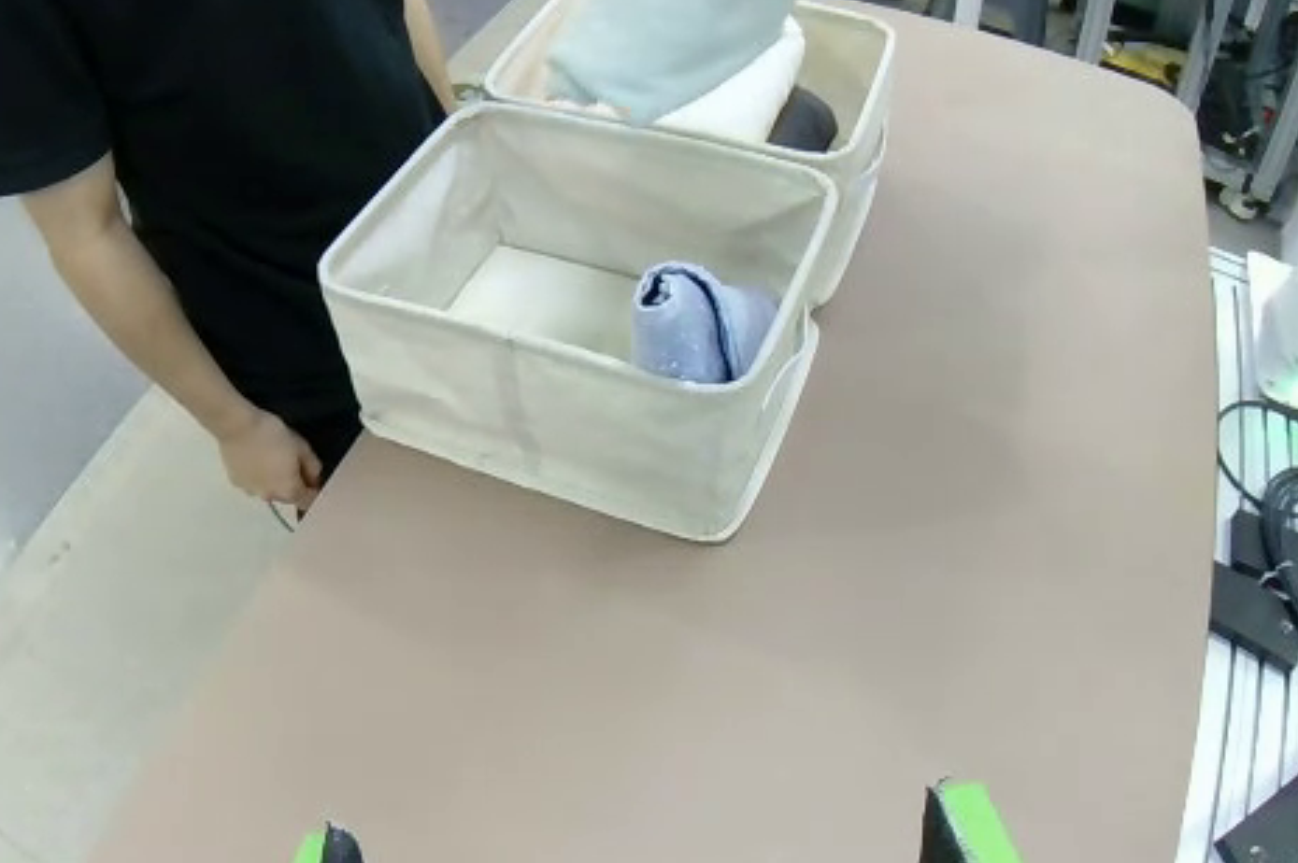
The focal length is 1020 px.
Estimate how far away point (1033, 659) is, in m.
0.57
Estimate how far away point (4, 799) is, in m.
1.50
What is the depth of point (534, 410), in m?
0.60
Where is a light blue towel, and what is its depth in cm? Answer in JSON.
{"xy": [699, 329], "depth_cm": 51.3}
